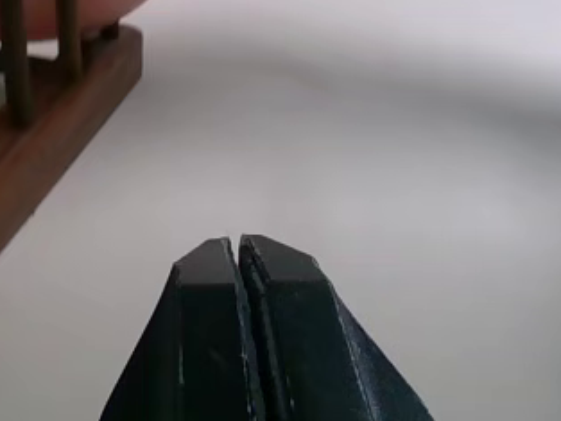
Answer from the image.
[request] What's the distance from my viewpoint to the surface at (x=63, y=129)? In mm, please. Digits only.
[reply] 220
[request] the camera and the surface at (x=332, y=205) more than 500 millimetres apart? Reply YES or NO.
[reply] NO
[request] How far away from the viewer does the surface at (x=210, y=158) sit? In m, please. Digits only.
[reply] 0.246
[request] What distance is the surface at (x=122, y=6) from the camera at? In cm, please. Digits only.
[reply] 25.1
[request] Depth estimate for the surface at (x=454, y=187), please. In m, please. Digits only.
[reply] 0.251
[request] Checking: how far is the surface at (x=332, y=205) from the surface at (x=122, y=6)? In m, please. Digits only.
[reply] 0.105
